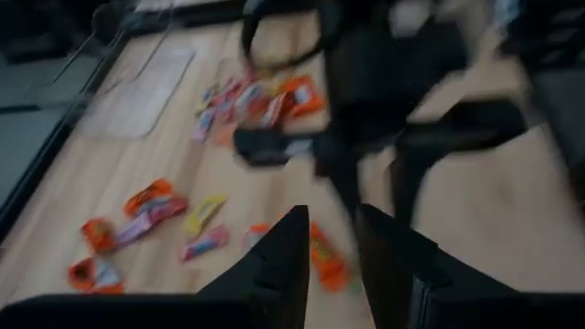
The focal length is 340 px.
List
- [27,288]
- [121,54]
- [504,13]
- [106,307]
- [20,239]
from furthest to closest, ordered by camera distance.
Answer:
1. [121,54]
2. [504,13]
3. [20,239]
4. [27,288]
5. [106,307]

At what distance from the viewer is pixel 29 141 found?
1.988 metres

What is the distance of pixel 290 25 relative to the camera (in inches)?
25.53

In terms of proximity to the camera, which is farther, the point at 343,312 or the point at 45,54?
the point at 45,54

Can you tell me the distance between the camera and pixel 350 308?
0.336 meters

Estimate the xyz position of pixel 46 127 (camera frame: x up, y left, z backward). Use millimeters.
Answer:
(221, 1473, -2037)

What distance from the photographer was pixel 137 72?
66.4 centimetres

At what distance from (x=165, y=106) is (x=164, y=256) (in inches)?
10.98

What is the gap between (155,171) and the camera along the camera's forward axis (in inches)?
19.68

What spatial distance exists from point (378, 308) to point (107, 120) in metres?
0.625

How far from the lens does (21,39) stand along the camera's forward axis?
2471mm

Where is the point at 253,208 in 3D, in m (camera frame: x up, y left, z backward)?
(-0.055, 0.049, -0.427)

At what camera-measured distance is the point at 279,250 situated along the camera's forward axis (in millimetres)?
74

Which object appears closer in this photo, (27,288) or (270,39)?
(27,288)

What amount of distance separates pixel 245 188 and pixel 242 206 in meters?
0.027

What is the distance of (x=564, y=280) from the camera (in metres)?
0.309

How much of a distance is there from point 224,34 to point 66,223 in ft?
1.435

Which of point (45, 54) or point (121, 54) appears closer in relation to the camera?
point (121, 54)

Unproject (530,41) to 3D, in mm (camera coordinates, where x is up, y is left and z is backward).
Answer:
(178, -344, -482)

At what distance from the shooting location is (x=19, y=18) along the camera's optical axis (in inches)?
91.94

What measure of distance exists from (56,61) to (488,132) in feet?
10.024

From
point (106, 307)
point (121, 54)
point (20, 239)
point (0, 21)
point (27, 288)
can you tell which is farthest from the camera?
point (0, 21)

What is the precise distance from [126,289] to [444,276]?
42.3 centimetres
